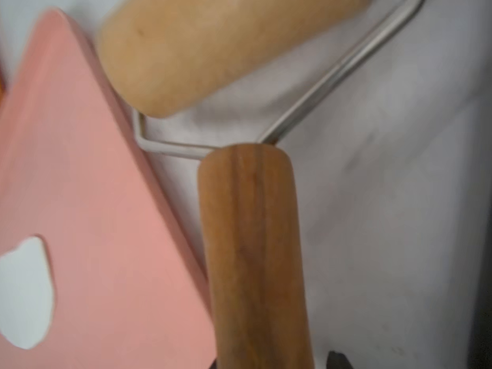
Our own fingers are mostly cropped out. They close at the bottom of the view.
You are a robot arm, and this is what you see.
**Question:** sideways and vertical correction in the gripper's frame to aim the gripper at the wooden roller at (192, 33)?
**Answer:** 29 mm left, 99 mm up

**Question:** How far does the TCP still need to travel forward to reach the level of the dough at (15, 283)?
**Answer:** 109 mm

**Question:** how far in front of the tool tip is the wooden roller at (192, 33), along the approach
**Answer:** 37 mm

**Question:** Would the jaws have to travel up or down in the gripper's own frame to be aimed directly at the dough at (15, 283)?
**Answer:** down

